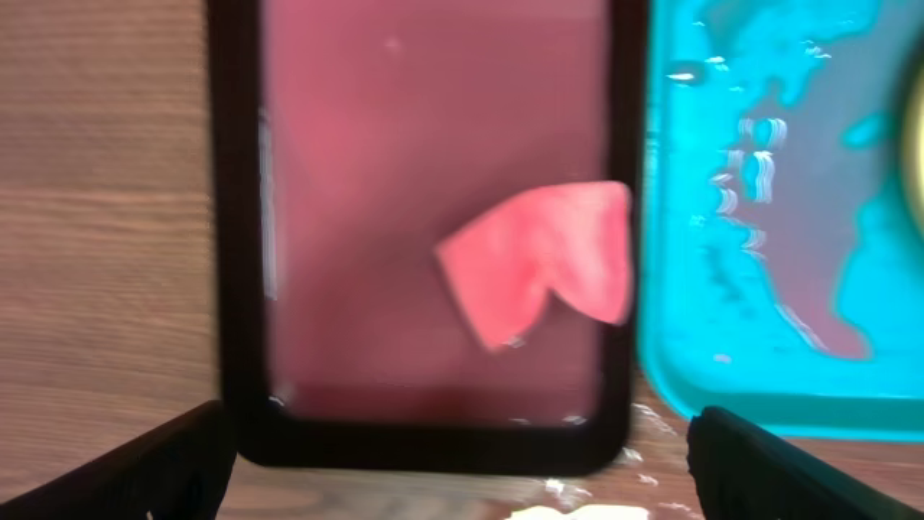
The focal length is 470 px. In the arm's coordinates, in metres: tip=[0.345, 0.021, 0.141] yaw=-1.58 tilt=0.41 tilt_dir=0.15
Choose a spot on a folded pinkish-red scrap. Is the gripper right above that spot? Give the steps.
Folded pinkish-red scrap: at (542, 263)
Where the gripper would land: (479, 321)
Offset right in the picture: about 0.027 m
Offset up in the picture: about 0.027 m
Picture right, in the arm's axes = (cos(yaw), sin(yaw)) = (cos(-1.58), sin(-1.58)) = (-0.009, -1.000)
Picture up, in the arm's axes = (-sin(yaw), cos(yaw)) = (1.000, -0.009)
Move = offset right * picture right + offset up * picture up = 0.027 * (-0.009, -1.000) + 0.027 * (1.000, -0.009) = (0.027, -0.027) m
Target = tip + move = (0.345, 0.021) + (0.027, -0.027) = (0.372, -0.006) m
Length of the move = sqrt(0.027^2 + (-0.027)^2) = 0.038 m
Lined up (within 0.02 m)? 0.038 >= 0.02, so no
